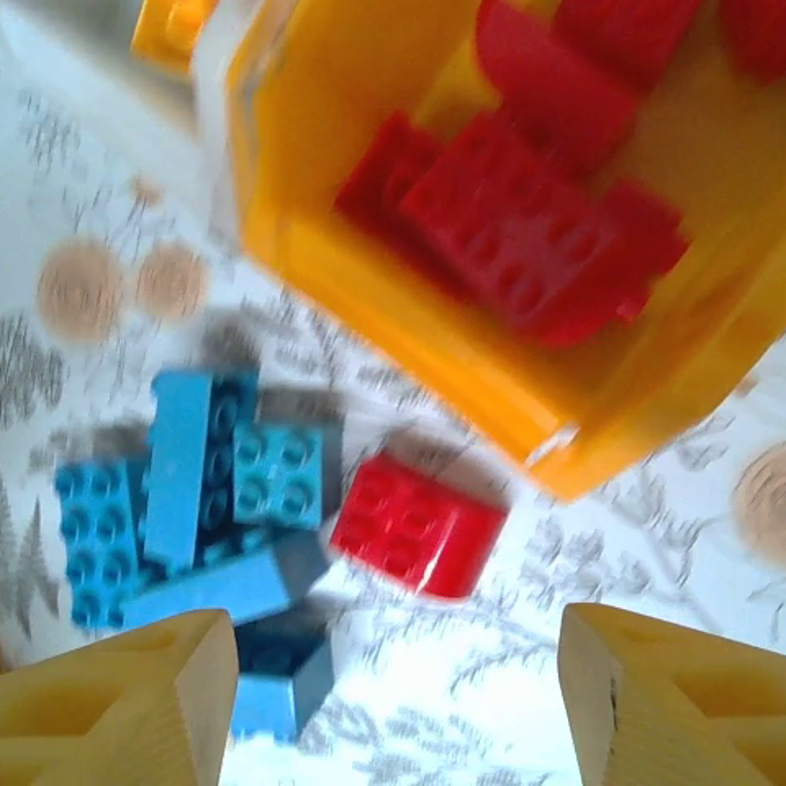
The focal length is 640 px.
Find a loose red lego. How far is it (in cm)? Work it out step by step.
Position in the image: (418, 523)
Edges: (347, 497), (484, 563)
Size in pixels = √((484 − 347)² + (563 − 497)²) = 152 px
Physical size ≈ 4.8 cm
Depth = focal length × physical size / size in pixels = 640 × 4.8 / 152 = 20.2 cm
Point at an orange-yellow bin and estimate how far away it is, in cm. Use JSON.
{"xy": [400, 313], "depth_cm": 16.8}
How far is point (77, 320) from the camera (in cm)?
25.0
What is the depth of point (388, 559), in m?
0.20
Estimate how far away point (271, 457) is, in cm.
20.8
